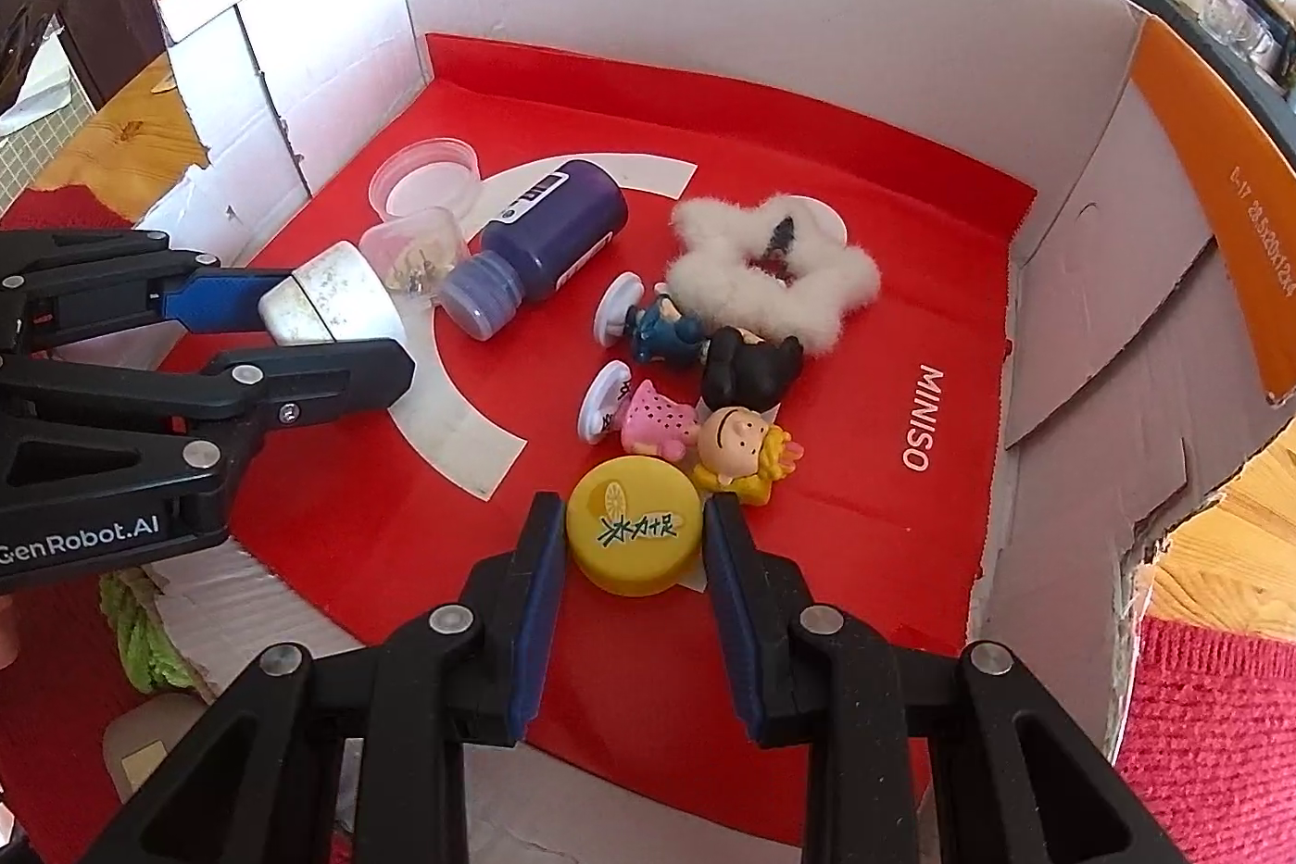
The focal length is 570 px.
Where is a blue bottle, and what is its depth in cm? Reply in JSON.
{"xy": [560, 223], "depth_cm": 15.2}
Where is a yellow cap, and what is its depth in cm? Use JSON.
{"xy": [633, 519], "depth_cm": 11.5}
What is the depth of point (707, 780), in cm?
9.1
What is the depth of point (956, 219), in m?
0.176
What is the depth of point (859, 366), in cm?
15.1
